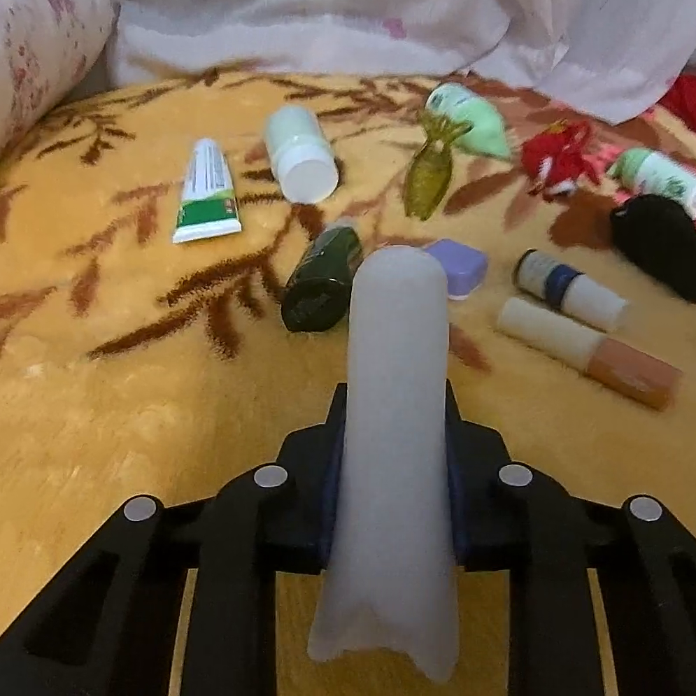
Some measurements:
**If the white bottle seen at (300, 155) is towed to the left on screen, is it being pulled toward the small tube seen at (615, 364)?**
No

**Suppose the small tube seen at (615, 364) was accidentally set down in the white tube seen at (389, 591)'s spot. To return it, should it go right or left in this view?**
Right

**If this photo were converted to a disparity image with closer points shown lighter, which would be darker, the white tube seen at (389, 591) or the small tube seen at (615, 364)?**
The small tube

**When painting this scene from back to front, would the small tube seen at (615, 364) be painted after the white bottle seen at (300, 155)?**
Yes

